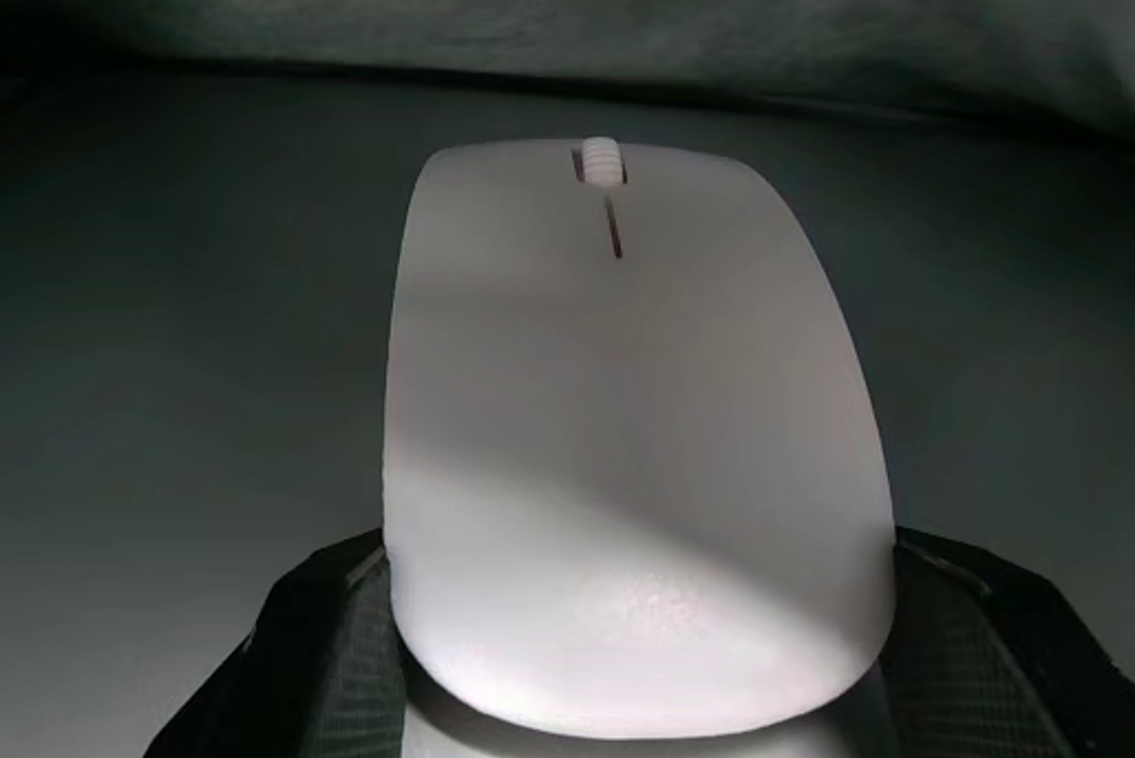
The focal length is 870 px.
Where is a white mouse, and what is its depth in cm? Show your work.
Position in the image: (641, 527)
Opposite edges: (385, 438), (877, 438)
Apparent span = 877 − 385 = 492 px
Real span ≈ 5.6 cm
Distance = focal length × real span / apparent span = 870 × 5.6 / 492 = 9.9 cm
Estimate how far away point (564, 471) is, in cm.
9.3
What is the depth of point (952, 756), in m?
0.08
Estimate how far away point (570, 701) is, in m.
0.09
